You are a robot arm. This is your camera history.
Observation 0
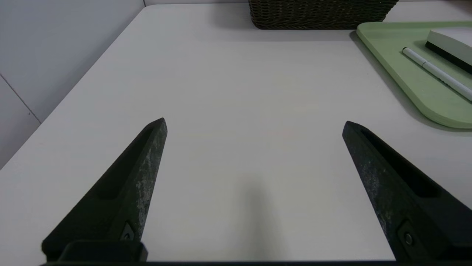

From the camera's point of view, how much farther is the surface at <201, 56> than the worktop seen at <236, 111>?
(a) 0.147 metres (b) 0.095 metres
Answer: (b)
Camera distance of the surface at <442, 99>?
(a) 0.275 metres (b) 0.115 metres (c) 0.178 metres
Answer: (a)
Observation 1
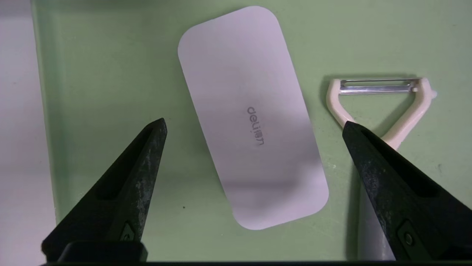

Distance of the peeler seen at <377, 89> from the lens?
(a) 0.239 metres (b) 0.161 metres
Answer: (b)
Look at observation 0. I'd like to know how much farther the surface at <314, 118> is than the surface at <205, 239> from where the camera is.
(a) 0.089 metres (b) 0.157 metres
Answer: (a)
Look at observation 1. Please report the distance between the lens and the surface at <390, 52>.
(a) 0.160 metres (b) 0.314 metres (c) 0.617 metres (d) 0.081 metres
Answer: (a)
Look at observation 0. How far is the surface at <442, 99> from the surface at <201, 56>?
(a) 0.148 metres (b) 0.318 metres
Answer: (b)
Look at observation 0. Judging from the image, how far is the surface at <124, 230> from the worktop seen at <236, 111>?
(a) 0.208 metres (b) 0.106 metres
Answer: (a)
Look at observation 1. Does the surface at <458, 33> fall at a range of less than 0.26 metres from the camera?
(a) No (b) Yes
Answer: (b)
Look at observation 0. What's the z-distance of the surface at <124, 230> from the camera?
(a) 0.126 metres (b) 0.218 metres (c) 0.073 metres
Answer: (c)
